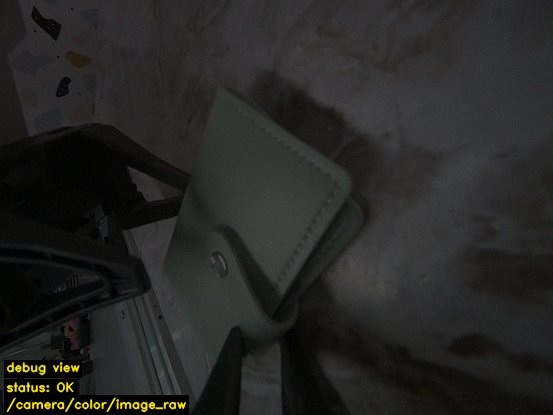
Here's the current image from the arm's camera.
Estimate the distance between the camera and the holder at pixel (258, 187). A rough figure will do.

approximately 77 millimeters

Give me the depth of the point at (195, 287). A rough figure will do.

approximately 108 millimeters

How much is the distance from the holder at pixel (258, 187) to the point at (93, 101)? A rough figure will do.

approximately 624 millimeters

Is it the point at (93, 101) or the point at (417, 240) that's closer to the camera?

the point at (417, 240)

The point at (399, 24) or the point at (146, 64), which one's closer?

the point at (399, 24)

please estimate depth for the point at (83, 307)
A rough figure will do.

approximately 92 millimeters

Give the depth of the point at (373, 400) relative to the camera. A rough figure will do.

approximately 74 millimeters

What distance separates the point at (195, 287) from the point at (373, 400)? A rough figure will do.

approximately 79 millimeters

